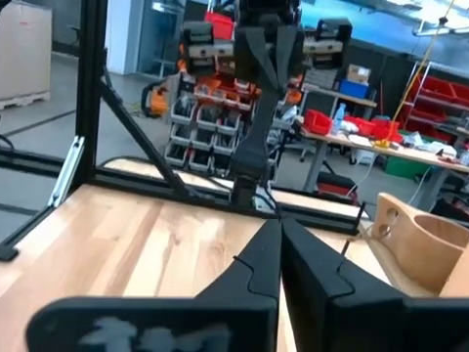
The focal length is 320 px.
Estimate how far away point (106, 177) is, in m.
0.723
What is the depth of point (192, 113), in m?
2.297
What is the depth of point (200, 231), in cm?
64.1
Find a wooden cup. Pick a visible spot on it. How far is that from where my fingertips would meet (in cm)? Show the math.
Where the fingertips would meet: at (278, 231), depth ≈ 10.9 cm
Wooden cup: at (425, 240), depth ≈ 36.0 cm
Forward = object depth − fingertip depth = 36.0 − 10.9 = 25.1 cm
Right of the fingertips ≈ 19.4 cm
Down from the fingertips ≈ 5.3 cm
Straight-line distance = √(forward² + right² + down²) = √(25.1² + 19.4² + 5.3²) = 32.2 cm
